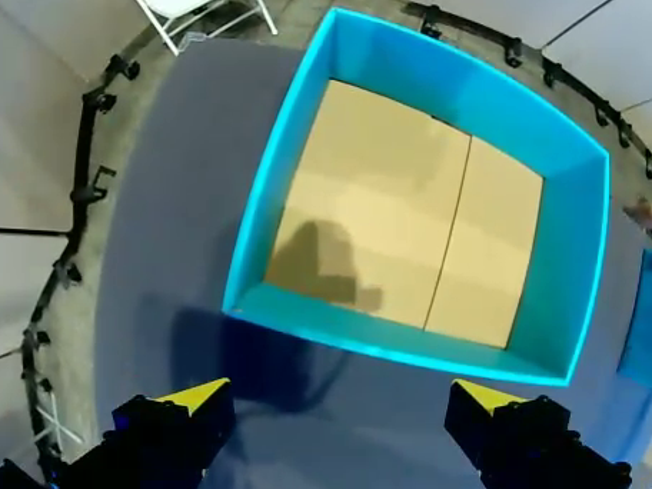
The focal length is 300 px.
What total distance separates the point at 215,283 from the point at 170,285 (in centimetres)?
6.3

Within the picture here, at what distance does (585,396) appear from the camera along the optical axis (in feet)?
1.272

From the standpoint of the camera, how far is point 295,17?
1.183 meters

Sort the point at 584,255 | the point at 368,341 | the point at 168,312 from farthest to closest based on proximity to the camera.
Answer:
the point at 168,312 → the point at 584,255 → the point at 368,341

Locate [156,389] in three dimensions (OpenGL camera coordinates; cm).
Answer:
(-24.5, -19.9, -34.4)

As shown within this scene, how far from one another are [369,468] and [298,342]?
0.765ft

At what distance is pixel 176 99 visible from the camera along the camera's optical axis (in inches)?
14.12

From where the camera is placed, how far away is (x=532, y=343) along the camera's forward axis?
1.048 ft

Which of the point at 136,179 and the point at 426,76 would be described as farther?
the point at 136,179

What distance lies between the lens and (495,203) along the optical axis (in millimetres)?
374

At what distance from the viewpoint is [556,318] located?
0.948ft

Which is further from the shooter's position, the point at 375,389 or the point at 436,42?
the point at 375,389

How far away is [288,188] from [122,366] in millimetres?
349

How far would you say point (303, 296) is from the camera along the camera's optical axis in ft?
1.144

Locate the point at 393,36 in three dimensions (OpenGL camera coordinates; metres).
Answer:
(0.063, 0.210, -0.245)

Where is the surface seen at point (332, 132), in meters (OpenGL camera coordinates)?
(0.007, 0.141, -0.362)

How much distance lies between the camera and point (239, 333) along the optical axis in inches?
13.97

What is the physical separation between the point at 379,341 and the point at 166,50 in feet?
5.289

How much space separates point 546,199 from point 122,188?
0.620 metres

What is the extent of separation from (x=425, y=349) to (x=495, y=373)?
2.92 inches

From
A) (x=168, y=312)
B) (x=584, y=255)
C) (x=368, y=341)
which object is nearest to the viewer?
(x=368, y=341)

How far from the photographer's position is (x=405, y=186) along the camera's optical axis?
0.367 meters

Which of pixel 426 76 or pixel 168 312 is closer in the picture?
pixel 426 76
